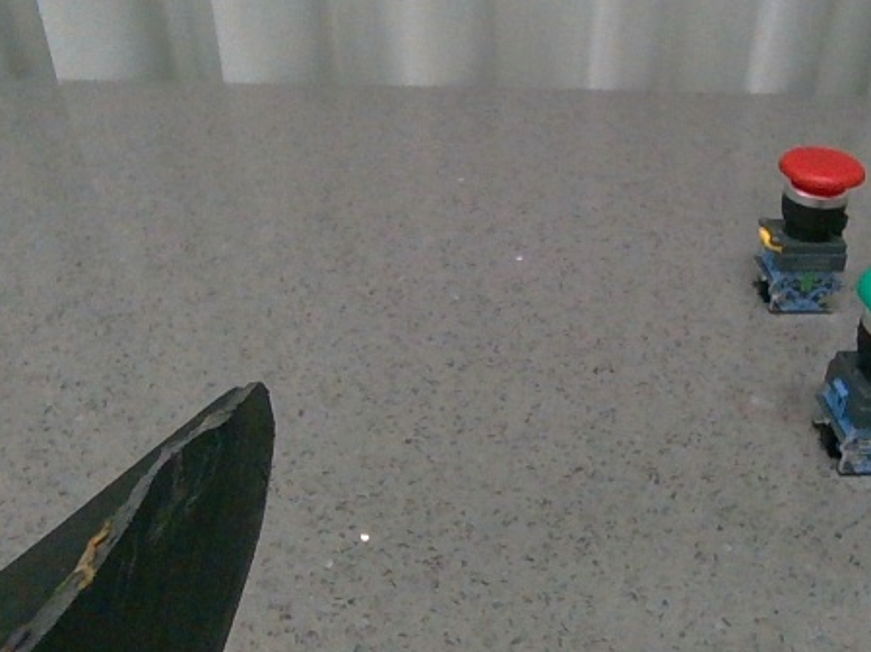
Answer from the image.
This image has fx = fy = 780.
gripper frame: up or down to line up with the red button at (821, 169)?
down
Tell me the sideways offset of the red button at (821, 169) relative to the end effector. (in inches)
right by 5.3
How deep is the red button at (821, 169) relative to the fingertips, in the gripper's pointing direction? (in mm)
244
